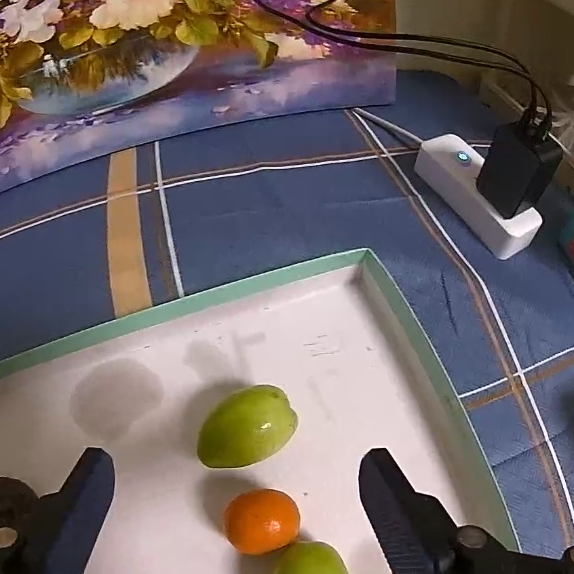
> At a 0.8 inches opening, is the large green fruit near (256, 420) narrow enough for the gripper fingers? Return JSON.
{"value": false}
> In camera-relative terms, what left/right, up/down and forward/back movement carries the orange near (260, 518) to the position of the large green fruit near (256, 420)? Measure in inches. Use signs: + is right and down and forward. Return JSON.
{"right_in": 0.0, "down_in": -1.6, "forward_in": 0.8}
